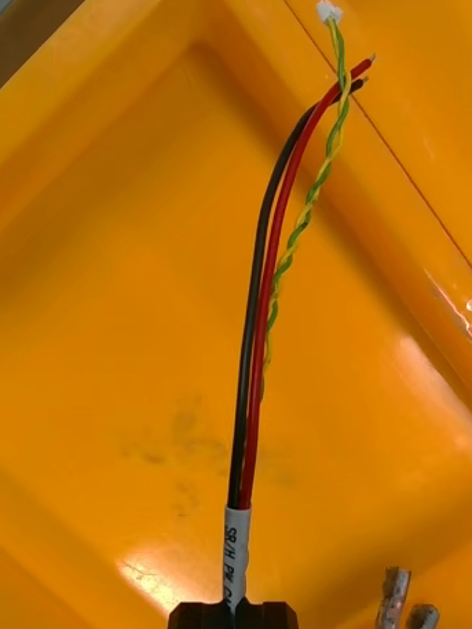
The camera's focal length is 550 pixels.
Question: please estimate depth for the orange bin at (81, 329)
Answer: 274 mm

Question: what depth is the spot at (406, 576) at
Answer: 309 mm

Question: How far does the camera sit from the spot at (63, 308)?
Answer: 272 mm

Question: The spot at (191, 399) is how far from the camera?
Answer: 284 mm

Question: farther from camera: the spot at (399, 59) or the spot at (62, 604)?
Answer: the spot at (62, 604)

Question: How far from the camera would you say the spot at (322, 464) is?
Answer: 295 mm

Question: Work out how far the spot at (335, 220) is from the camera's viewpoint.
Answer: 263 mm

